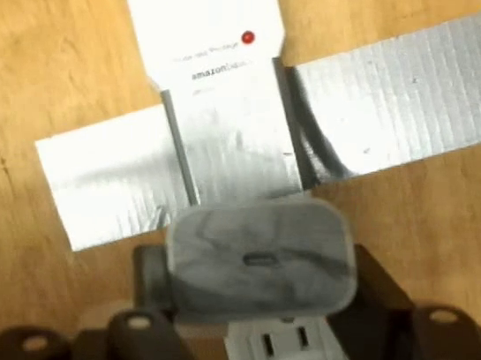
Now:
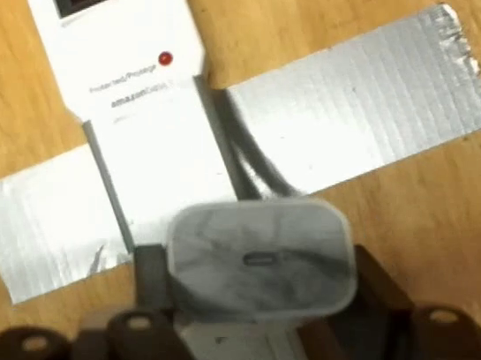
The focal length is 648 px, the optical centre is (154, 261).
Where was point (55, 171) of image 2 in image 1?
[121, 129]
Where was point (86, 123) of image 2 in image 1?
[165, 92]
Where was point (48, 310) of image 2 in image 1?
[106, 260]
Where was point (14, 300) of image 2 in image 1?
[74, 247]
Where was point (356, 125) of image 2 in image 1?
[412, 115]
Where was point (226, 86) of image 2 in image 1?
[295, 64]
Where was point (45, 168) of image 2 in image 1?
[113, 126]
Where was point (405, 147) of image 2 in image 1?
[454, 140]
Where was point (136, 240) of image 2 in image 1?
[196, 202]
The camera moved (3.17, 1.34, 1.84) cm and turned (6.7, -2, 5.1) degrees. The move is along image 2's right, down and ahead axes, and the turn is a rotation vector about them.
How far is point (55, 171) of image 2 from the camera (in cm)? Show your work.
Same point in image 1: (121, 129)
Lens distortion: small
Without the rotation = (121, 129) rotated by (-6.7, 2, -5.1) degrees = (136, 209)
Disparity in x = 136 − 55 = 81 px
Pixels from centre = 136 − 154 = -18 px
Depth = (focal length × move right − pixels from centre × move ahead) ÷ disparity = (648 × 3.17 − (-18) × 1.84) ÷ 81 = (2054.16 − (-33.12)) ÷ 81 = 2087.28 ÷ 81 = 25.8 cm
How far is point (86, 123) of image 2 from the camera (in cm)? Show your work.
Same point in image 1: (165, 92)
Lens distortion: small
Without the rotation = (165, 92) rotated by (-6.7, 2, -5.1) degrees = (176, 169)
Disparity in x = 176 − 86 = 90 px
Pixels from centre = 176 − 154 = 22 px
Depth = (focal length × move right − pixels from centre × move ahead) ÷ disparity = (648 × 3.17 − 22 × 1.84) ÷ 90 = (2054.16 − 40.48) ÷ 90 = 2013.68 ÷ 90 = 22.4 cm
